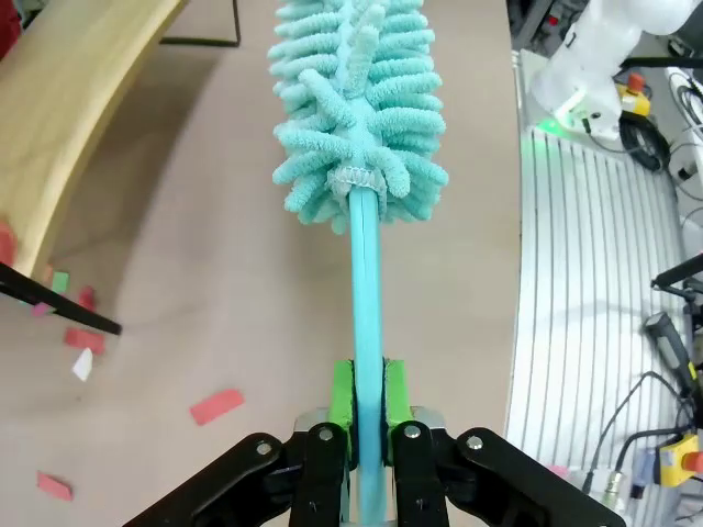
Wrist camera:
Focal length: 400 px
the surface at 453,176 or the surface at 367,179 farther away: The surface at 453,176.
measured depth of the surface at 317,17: 13cm.
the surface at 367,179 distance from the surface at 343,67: 4cm.
